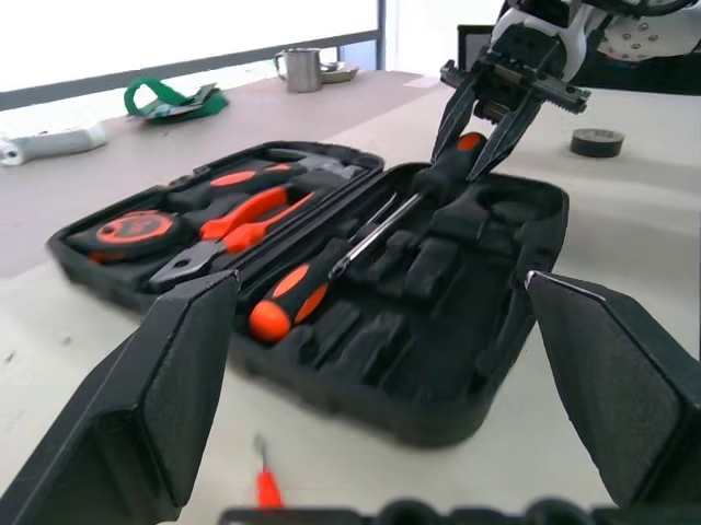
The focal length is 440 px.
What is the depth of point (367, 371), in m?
0.18
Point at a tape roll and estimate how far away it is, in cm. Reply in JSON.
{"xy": [597, 140], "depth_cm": 44.4}
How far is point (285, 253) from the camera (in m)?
0.25
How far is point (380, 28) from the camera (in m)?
1.41
